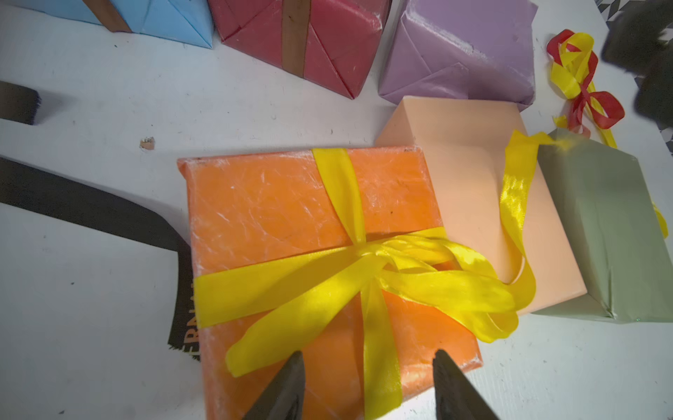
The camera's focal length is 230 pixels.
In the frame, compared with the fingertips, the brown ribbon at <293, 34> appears higher.
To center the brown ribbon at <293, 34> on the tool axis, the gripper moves 0.048 metres left and 0.129 metres up.
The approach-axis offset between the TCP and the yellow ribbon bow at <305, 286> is 0.023 metres.
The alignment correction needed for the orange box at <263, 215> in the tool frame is 0.044 metres left and 0.037 metres up.
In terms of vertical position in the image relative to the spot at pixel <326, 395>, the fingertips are further up.
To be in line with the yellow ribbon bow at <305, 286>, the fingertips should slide 0.022 metres left.
